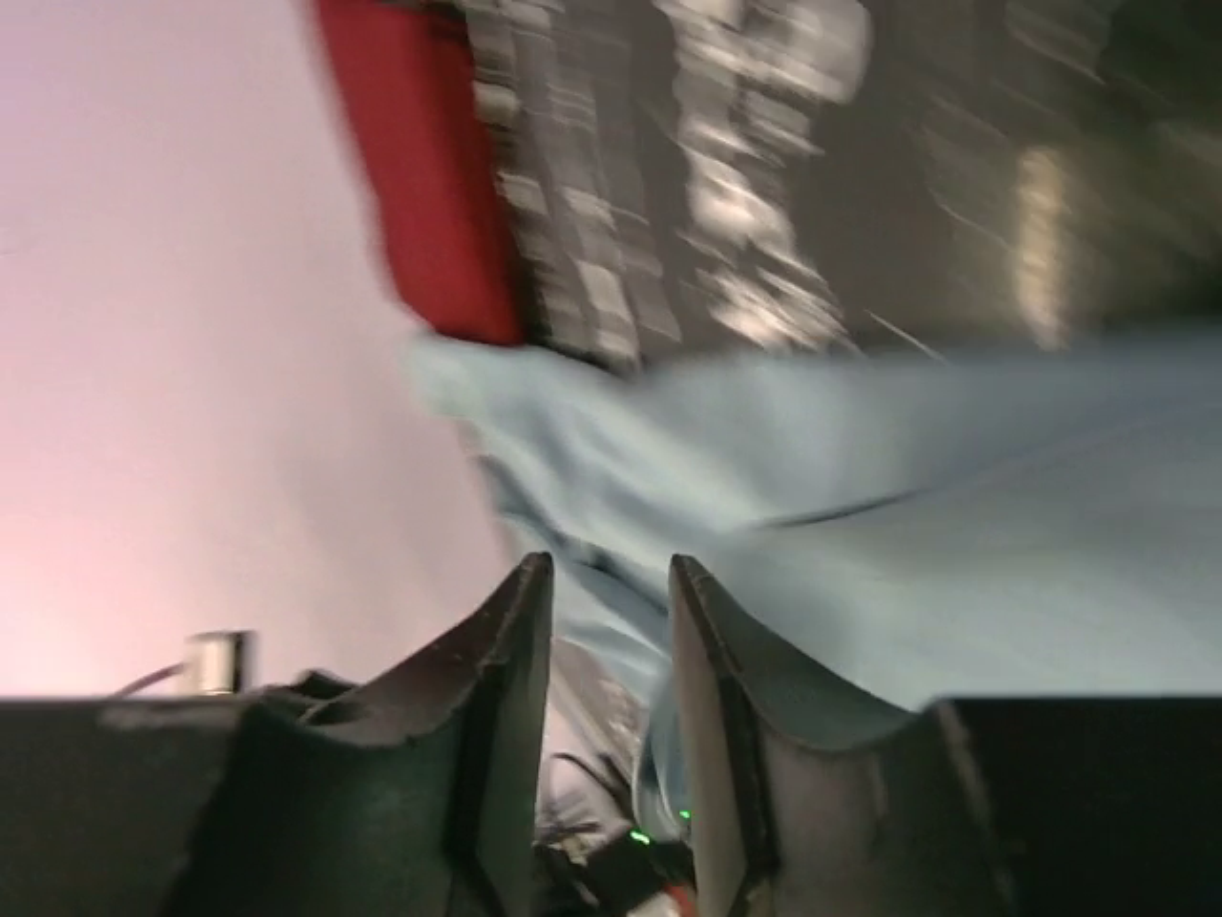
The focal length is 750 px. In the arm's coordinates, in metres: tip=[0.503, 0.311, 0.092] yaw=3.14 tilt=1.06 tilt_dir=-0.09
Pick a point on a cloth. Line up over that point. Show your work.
Cloth: pixel (978, 524)
Going straight down, the gripper lands at: (899, 429)
Offset right in the picture ≈ 0.028 m
Offset up in the picture ≈ -0.006 m
Picture right, in the arm's axes = (cos(yaw), sin(yaw)) = (cos(3.14), sin(3.14)) = (-1.000, 0.002)
Picture up, in the arm's axes = (-sin(yaw), cos(yaw)) = (-0.002, -1.000)
Move = offset right * picture right + offset up * picture up = 0.028 * (-1.000, 0.002) + (-0.006) * (-0.002, -1.000) = (-0.028, 0.006) m
Target = tip + move = (0.503, 0.311) + (-0.028, 0.006) = (0.475, 0.317) m
Length of the move = sqrt((-0.028)^2 + 0.006^2) = 0.029 m
Lined up to begin with (within 0.02 m)? 0.029 >= 0.02, so no
